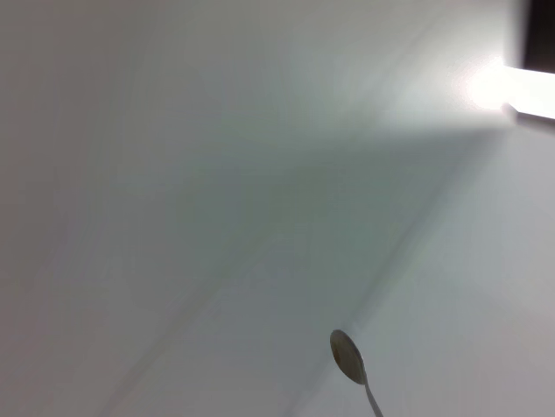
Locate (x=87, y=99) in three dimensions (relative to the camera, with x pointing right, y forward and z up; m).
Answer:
(-0.147, 0.412, 0.084)

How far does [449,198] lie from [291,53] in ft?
1.847

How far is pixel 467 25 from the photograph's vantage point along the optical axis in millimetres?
834

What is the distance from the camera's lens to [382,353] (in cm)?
87.5

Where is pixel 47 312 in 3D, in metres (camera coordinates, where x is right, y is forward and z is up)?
(-0.184, 0.428, -0.083)

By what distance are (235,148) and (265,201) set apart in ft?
0.271

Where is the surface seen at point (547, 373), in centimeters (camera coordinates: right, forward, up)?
(42.7, 85.5, -26.2)

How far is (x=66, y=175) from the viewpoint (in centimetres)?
40.9

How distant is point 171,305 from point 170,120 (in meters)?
0.183

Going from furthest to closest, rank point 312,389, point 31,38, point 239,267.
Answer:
point 312,389 > point 239,267 > point 31,38

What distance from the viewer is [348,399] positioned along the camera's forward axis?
2.758 feet

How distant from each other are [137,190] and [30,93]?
126mm

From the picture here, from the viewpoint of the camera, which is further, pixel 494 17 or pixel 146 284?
pixel 494 17

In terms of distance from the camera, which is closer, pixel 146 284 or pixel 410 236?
pixel 146 284

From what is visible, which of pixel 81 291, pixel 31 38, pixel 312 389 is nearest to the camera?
pixel 31 38

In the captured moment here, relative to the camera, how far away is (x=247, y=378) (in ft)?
2.138

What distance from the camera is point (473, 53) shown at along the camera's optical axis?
2.871 ft

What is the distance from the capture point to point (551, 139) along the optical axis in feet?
3.672

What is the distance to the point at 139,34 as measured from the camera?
0.428 metres

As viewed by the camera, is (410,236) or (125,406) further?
(410,236)

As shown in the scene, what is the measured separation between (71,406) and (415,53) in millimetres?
610

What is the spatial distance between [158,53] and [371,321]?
0.607 metres

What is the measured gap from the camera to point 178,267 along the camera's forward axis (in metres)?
0.524
